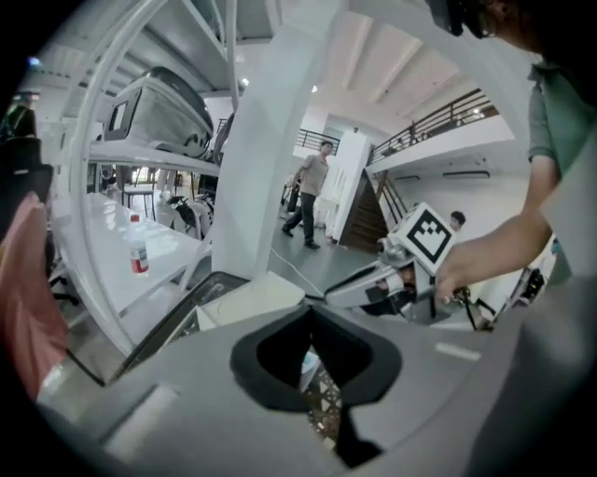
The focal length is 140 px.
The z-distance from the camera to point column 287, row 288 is 39.3cm.
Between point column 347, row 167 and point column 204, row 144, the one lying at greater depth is point column 347, row 167.
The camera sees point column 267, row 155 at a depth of 43.2cm.
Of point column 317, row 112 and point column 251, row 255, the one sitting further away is point column 317, row 112.
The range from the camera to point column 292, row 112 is 39.2cm.
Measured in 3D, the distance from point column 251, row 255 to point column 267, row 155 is 38.3cm.
